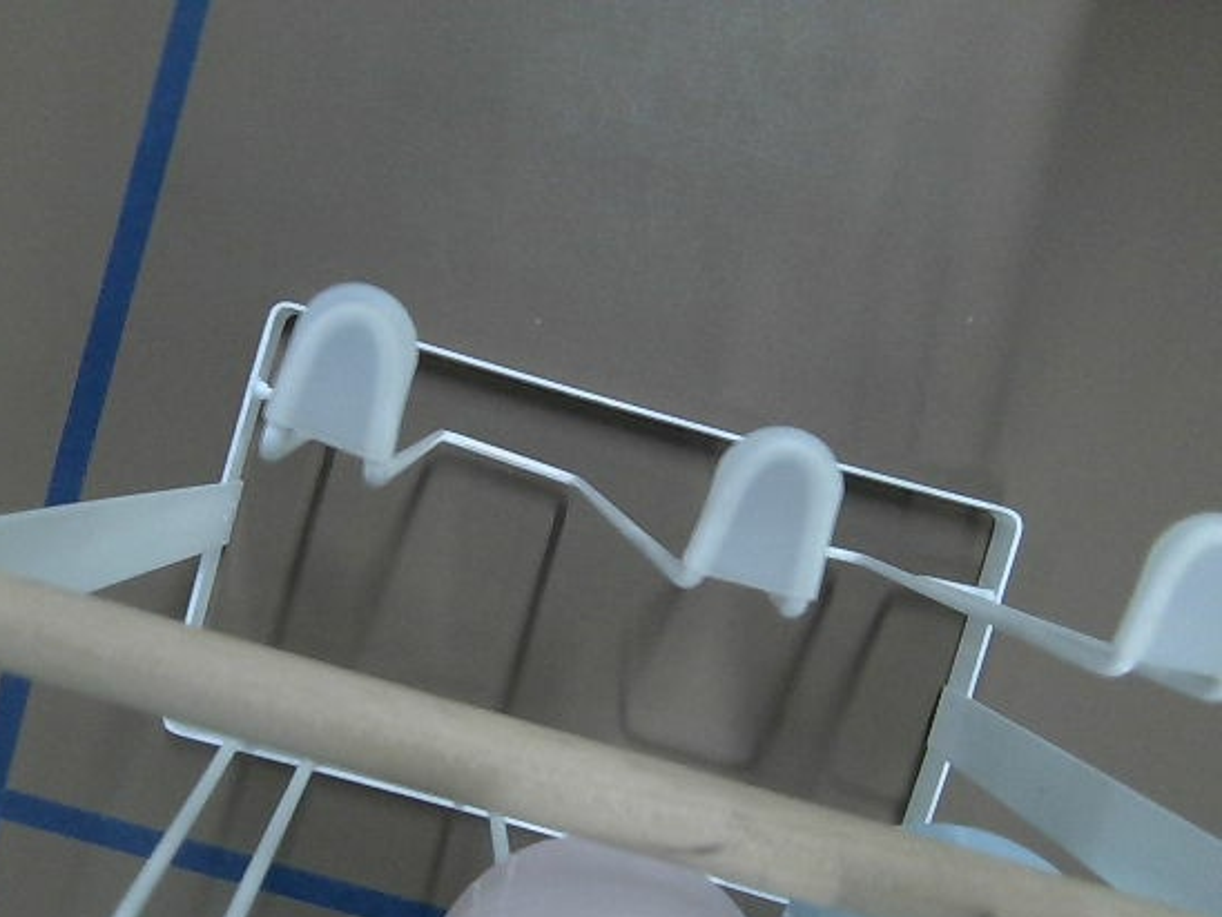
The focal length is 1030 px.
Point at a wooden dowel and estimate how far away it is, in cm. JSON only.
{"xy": [253, 692], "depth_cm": 14.2}
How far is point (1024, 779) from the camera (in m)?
0.258
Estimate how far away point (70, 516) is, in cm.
19.1
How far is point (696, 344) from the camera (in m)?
0.310
